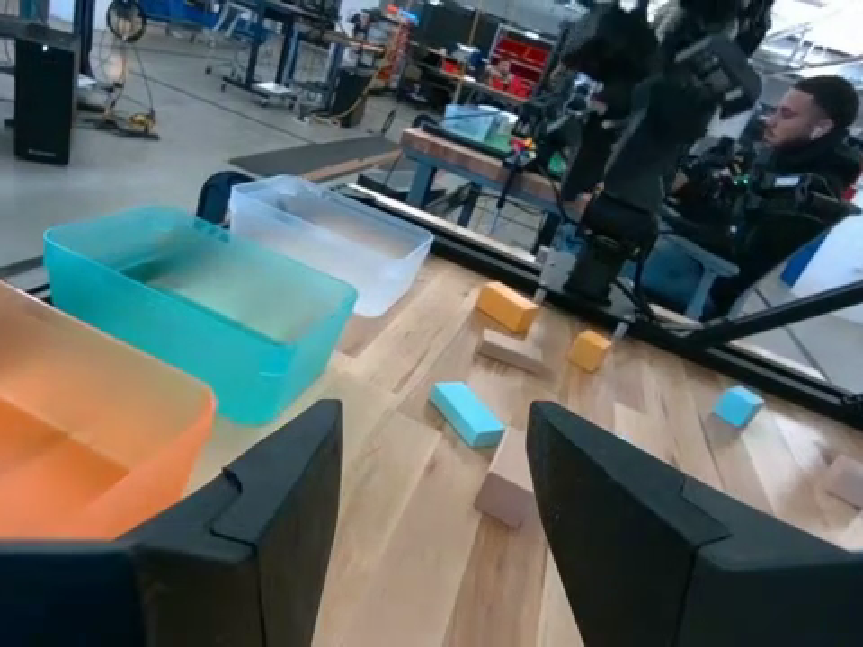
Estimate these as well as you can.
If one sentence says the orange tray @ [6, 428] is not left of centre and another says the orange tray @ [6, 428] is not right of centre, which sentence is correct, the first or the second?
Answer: the second
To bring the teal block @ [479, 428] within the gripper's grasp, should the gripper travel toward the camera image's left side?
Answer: no
